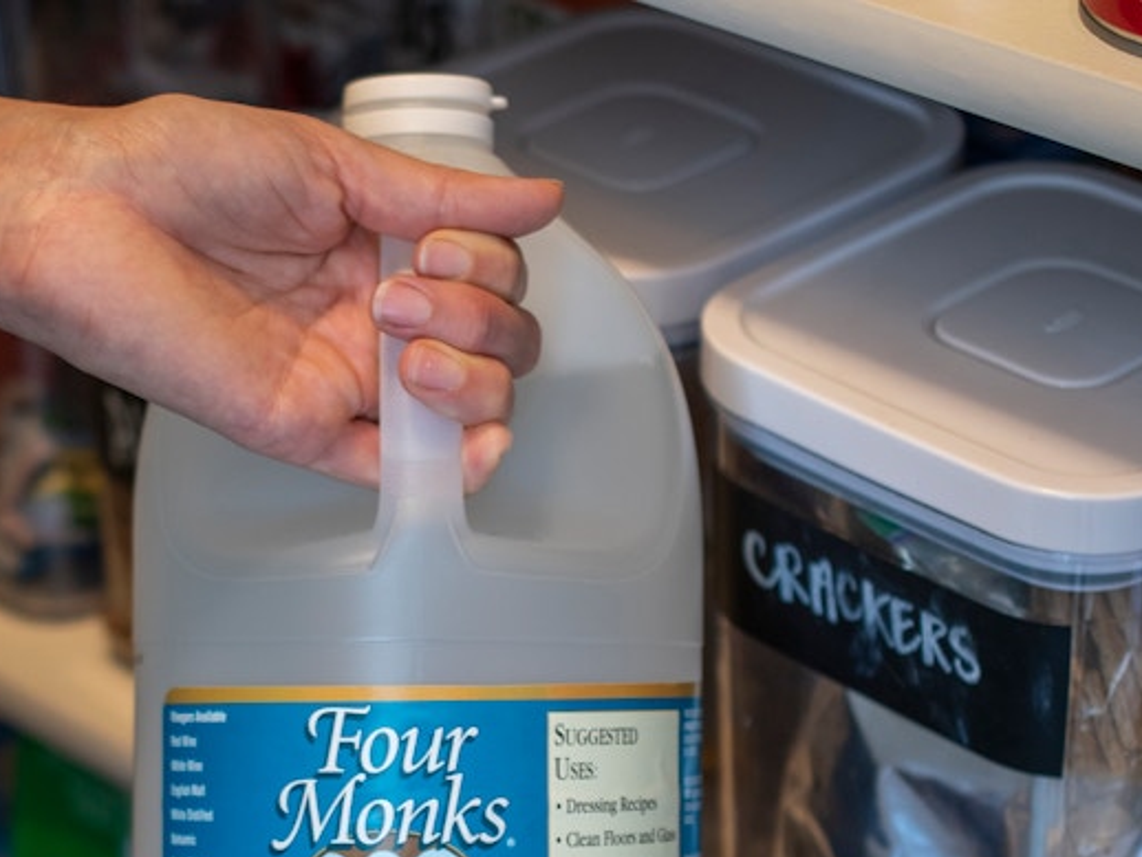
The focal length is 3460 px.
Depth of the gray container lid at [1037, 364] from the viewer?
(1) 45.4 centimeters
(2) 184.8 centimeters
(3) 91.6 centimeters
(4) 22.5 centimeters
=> (3) 91.6 centimeters
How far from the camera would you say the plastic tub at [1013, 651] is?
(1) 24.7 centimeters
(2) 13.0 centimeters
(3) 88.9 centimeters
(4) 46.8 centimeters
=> (3) 88.9 centimeters
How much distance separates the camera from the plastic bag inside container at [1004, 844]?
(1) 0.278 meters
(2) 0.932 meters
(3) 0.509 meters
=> (2) 0.932 meters
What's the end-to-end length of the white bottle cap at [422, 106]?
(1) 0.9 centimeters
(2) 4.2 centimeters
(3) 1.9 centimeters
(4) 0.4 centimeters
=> (2) 4.2 centimeters
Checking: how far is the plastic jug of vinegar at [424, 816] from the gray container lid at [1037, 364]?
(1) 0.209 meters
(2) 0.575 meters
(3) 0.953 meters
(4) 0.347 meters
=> (1) 0.209 meters
